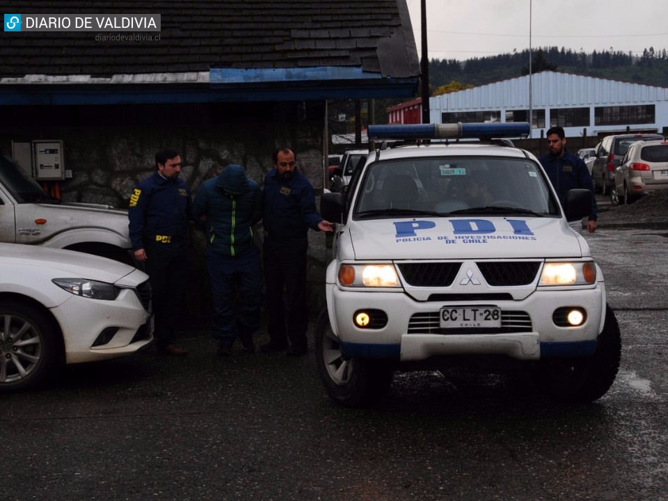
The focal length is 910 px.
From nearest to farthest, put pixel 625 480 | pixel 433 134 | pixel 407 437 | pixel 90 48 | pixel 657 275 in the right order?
pixel 625 480
pixel 407 437
pixel 433 134
pixel 90 48
pixel 657 275

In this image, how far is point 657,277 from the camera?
12.3m

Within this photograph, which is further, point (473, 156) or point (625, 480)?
point (473, 156)

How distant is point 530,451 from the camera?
5.17 meters

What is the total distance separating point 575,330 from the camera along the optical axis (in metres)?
5.56

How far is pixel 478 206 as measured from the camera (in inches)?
260

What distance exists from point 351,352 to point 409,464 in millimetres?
944

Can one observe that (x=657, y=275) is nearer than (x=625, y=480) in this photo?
No

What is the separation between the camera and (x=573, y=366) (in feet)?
20.1

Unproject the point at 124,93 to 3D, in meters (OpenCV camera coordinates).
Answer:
(-2.22, -1.66, 9.69)

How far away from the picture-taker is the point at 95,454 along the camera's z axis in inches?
206

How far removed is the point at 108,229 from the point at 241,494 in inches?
188

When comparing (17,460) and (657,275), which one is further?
(657,275)

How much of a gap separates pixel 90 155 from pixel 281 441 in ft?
18.7

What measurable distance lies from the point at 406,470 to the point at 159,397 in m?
2.43

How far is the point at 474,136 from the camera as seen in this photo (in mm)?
8518

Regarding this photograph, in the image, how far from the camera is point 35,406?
6.37 metres

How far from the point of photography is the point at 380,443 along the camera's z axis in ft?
17.6

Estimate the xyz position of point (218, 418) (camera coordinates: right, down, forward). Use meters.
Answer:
(-0.76, 1.11, 6.02)

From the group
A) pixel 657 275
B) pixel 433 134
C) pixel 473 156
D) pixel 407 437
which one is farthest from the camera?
pixel 657 275

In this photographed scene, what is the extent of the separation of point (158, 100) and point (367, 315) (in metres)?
5.04

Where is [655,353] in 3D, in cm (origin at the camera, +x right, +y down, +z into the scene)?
(276, 88, 780)

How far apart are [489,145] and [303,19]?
13.3 ft
